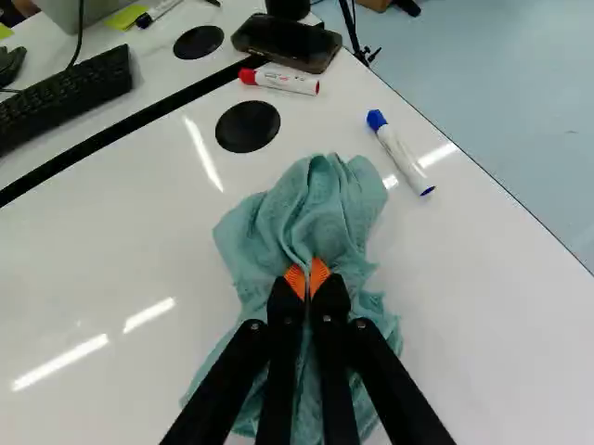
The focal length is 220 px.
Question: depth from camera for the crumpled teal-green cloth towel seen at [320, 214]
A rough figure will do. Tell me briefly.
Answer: It's about 6 inches away.

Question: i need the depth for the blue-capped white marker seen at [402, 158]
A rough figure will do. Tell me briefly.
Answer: Looks like 9 inches.

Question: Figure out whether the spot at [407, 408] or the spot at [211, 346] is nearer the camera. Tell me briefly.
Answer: The spot at [407, 408] is nearer the lens.

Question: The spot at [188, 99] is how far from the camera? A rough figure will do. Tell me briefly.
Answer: Estimated at 13 inches.

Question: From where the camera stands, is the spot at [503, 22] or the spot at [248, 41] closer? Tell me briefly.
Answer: I'd say the spot at [248, 41].

